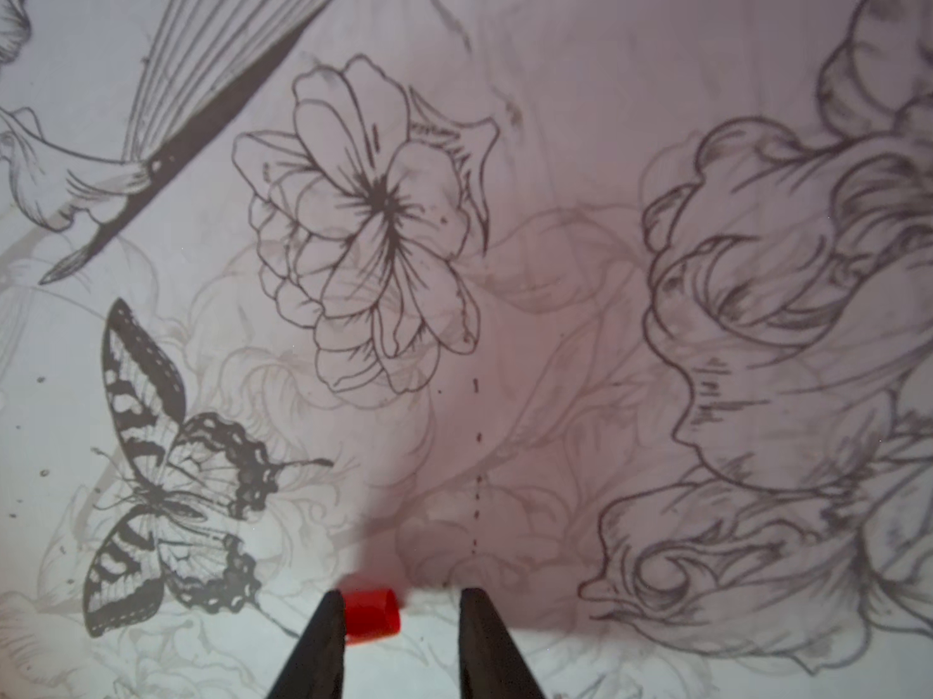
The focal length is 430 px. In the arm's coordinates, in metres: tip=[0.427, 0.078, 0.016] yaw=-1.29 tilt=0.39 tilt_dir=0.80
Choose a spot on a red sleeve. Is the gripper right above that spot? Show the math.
Red sleeve: pixel (372, 615)
Spot straight below the gripper: (412, 597)
Offset right in the image: about -0.009 m
Offset up in the image: about -0.003 m
Image right, in the arm's axes = (cos(yaw), sin(yaw)) = (cos(-1.29), sin(-1.29)) = (0.277, -0.961)
Image up, in the arm's axes = (-sin(yaw), cos(yaw)) = (0.961, 0.277)
Move = offset right * image right + offset up * image up = -0.009 * (0.277, -0.961) + (-0.003) * (0.961, 0.277) = (-0.005, 0.008) m
Goal = tip + move = (0.427, 0.078) + (-0.005, 0.008) = (0.422, 0.086) m
Length of the move = sqrt((-0.005)^2 + 0.008^2) = 0.009 m
Lined up (within 0.02 m)? 0.009 < 0.02, so yes
